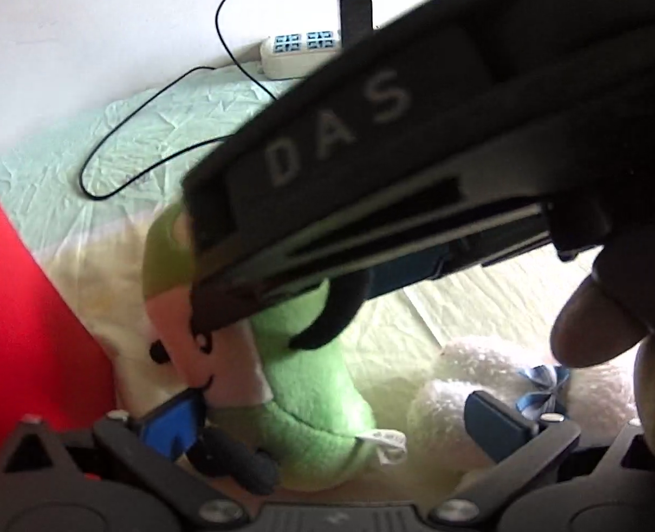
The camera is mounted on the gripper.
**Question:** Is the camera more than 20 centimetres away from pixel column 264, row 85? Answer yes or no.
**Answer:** Yes

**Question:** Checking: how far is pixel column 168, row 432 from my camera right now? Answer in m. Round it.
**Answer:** 0.10 metres

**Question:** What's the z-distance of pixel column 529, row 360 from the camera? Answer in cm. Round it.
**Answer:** 17 centimetres

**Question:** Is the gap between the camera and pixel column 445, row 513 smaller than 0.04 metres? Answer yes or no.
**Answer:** No

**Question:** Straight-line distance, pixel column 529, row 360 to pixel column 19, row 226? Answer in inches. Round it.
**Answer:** 17 inches

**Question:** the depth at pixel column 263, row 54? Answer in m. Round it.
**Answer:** 0.45 metres

